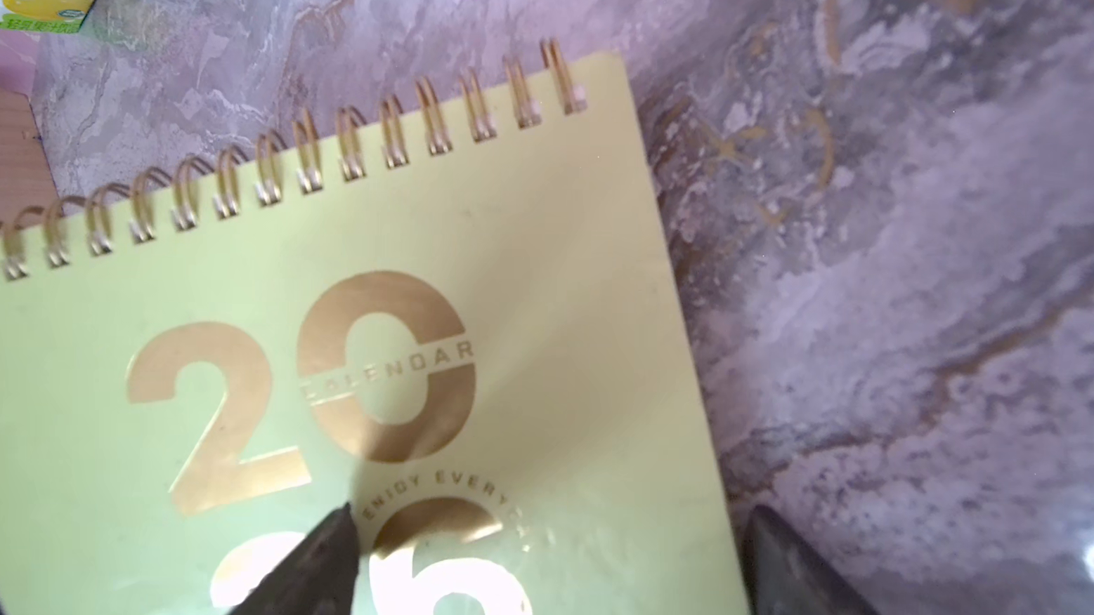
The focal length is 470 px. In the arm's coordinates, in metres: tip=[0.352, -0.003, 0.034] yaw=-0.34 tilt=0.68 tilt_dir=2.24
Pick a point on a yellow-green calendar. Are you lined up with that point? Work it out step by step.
Yellow-green calendar: at (373, 316)
Spot straight below the gripper: (547, 535)
Error right in the picture ≈ -0.027 m
Error up in the picture ≈ 0.041 m
Picture right, in the arm's axes = (cos(yaw), sin(yaw)) = (cos(-0.34), sin(-0.34)) = (0.943, -0.333)
Picture up, in the arm's axes = (-sin(yaw), cos(yaw)) = (0.333, 0.943)
Move = error right · picture right + error up · picture up = -0.027 · (0.943, -0.333) + 0.041 · (0.333, 0.943) = (-0.012, 0.048) m
Goal = tip + move = (0.352, -0.003) + (-0.012, 0.048) = (0.340, 0.045) m
Length of the move = √((-0.012)² + 0.048²) = 0.049 m
Lined up (within 0.02 m)? 0.049 ≥ 0.02, so no
